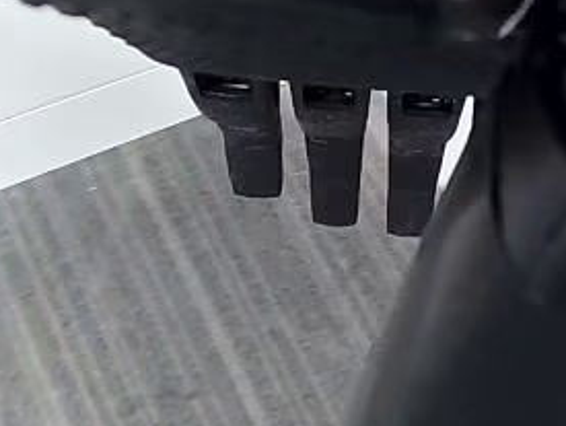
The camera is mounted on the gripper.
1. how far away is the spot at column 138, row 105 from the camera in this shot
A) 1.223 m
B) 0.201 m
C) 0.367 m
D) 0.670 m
D
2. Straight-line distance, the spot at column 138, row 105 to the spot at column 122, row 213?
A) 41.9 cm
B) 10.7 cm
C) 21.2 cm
B
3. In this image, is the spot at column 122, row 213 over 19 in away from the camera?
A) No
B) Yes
B
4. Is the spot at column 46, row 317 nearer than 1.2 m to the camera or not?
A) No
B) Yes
B
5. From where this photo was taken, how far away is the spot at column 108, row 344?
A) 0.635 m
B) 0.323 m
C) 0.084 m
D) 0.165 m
A
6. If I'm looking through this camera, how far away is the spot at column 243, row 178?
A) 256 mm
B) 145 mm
B
